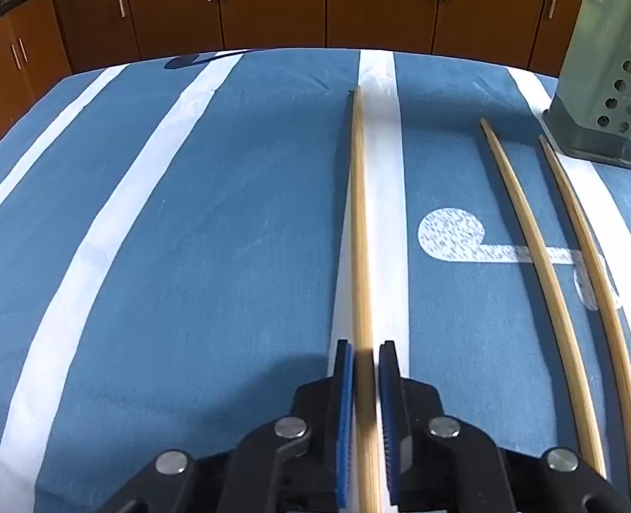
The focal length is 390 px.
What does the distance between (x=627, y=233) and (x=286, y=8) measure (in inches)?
51.51

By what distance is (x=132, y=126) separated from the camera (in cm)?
24.1

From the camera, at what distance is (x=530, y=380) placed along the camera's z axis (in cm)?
11.8

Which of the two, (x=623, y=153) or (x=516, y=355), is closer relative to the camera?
(x=516, y=355)

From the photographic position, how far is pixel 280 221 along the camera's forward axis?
174 millimetres

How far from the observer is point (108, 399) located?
0.122m

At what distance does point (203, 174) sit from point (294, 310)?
0.327 feet

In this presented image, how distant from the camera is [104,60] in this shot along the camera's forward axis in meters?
1.297

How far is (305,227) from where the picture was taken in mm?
170

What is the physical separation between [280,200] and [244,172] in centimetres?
3.1

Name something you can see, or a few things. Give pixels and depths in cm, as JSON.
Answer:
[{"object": "bamboo chopstick", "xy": [362, 254], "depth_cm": 15.6}, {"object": "counter", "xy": [117, 241], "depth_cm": 17.1}]

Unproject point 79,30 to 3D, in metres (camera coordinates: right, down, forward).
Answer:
(-1.025, -0.930, 1.175)

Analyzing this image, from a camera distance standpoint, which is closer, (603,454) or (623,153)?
(603,454)

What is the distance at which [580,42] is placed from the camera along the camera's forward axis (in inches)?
6.75

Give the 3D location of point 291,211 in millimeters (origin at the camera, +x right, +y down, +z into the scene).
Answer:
(-11, -21, 177)

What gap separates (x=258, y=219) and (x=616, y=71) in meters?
0.218

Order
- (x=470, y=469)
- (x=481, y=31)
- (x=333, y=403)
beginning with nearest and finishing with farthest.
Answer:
(x=470, y=469)
(x=333, y=403)
(x=481, y=31)

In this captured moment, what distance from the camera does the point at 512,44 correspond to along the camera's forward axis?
1094 millimetres
